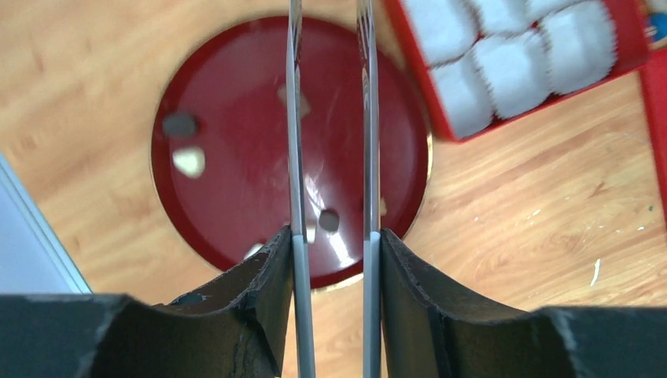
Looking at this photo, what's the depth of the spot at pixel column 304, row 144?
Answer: 384 mm
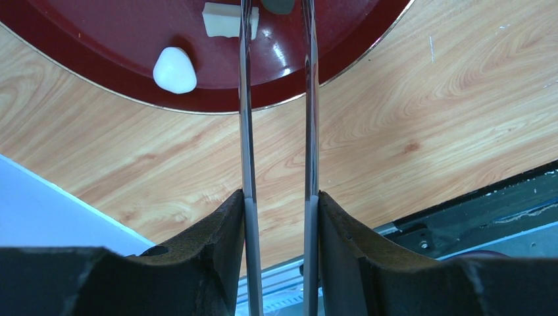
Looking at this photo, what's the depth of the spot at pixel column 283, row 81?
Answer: 231 mm
